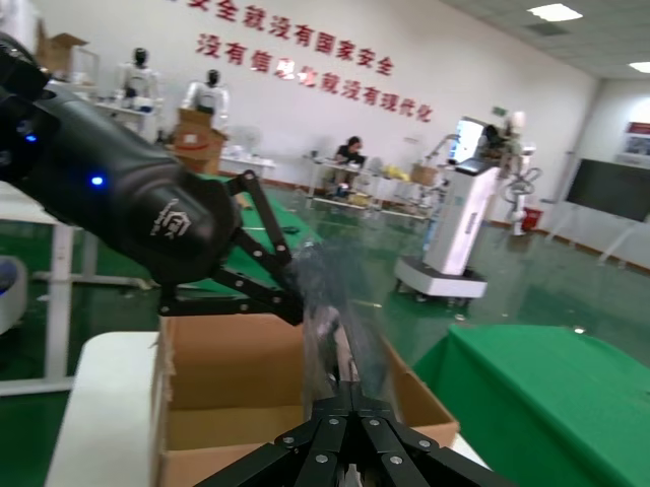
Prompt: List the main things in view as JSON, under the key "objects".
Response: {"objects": ["black robot arm", "cardboard box", "clear plastic bag", "black gripper", "green cloth", "white wheeled robot", "humanoid robots", "seated person", "red wall lettering", "dark screen"]}

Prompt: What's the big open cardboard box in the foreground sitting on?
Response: The cardboard box is on a white table.

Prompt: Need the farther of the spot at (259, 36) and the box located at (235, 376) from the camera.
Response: The spot at (259, 36)

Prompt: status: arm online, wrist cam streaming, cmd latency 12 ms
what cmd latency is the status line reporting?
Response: The reported command latency is 12 ms.

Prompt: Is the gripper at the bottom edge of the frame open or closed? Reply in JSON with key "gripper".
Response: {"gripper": "closed"}

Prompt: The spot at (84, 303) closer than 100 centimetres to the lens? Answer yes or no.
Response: No

